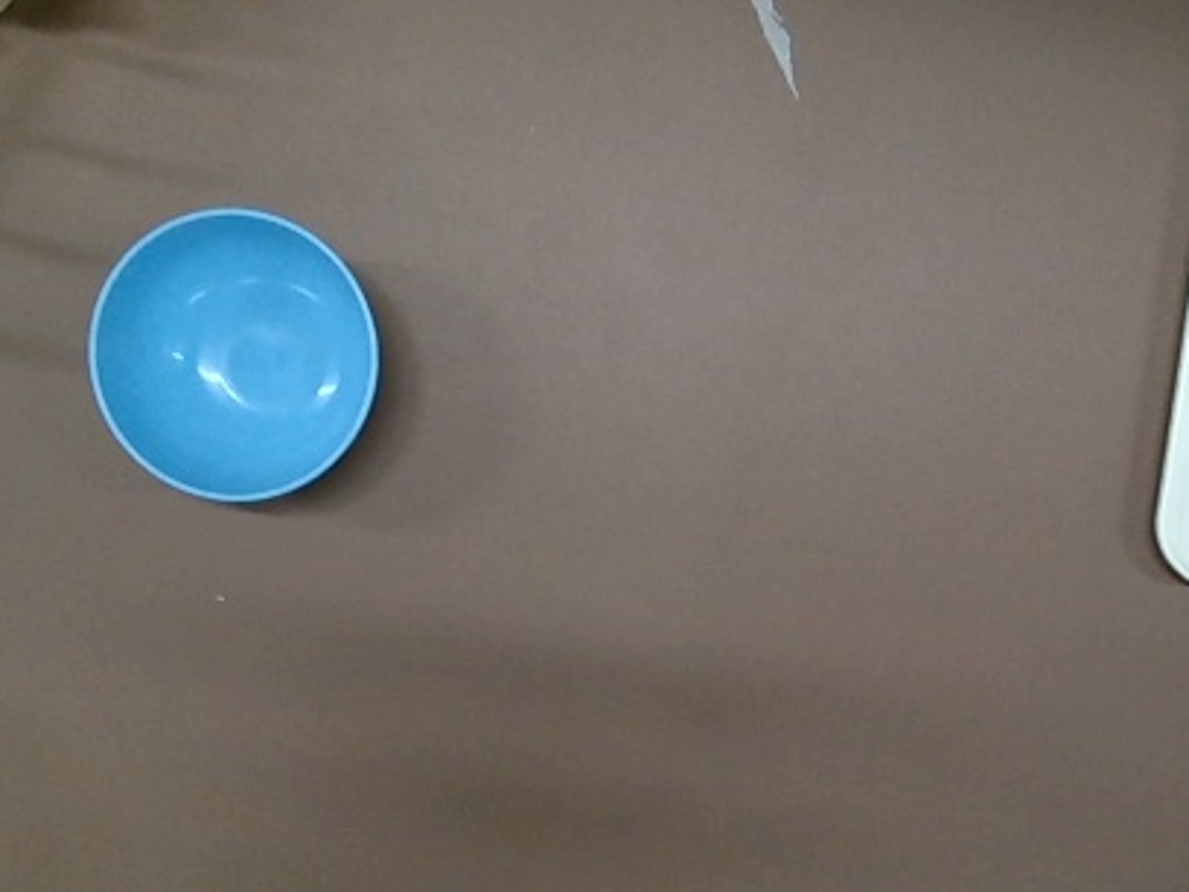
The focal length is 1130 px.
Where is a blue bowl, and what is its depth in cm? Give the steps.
Pixel: (231, 322)
Opposite edges: (234, 211), (234, 499)
Size in the image = 499 − 211 = 288 px
True size ≈ 13.4 cm
Distance from the camera = focal length × true size ÷ size in the image = 1130 × 13.4 ÷ 288 = 52.6 cm
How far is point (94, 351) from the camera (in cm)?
51.6
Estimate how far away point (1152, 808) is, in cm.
58.3
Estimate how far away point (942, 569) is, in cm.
57.5
